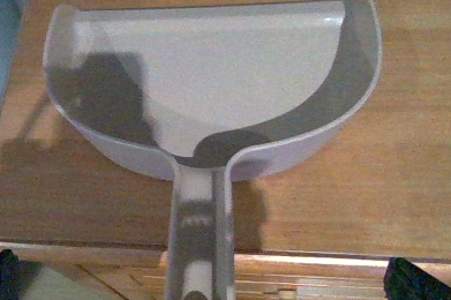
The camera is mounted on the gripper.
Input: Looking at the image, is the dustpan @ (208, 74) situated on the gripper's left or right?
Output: Right.
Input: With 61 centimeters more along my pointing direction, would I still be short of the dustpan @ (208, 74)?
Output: No.
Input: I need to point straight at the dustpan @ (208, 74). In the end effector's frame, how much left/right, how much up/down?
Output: Right by 2.6 centimeters, then down by 3.6 centimeters.
